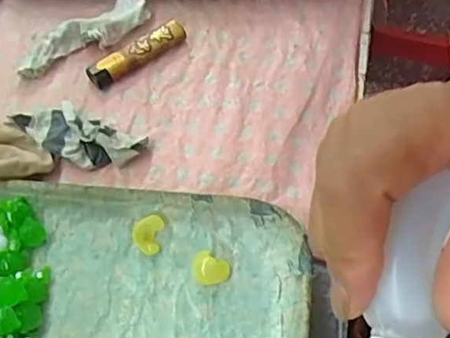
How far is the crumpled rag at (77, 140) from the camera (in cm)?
40.0
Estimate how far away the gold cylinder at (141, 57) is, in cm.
43.4
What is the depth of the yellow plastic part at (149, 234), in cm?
35.7
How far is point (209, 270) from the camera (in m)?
0.341
